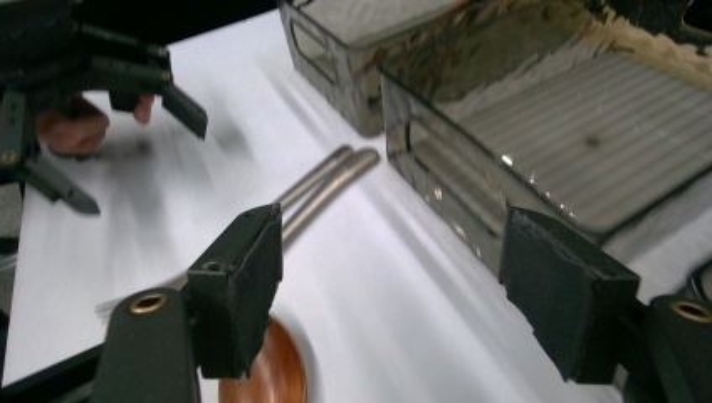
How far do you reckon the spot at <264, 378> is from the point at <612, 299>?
~14.9 cm

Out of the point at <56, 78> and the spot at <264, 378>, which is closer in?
the spot at <264, 378>

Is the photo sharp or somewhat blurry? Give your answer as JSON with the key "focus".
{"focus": "somewhat blurry"}

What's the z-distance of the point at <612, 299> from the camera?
~6.5 cm

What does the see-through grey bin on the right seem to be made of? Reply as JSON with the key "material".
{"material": "plastic"}

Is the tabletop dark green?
No, the tabletop is white.

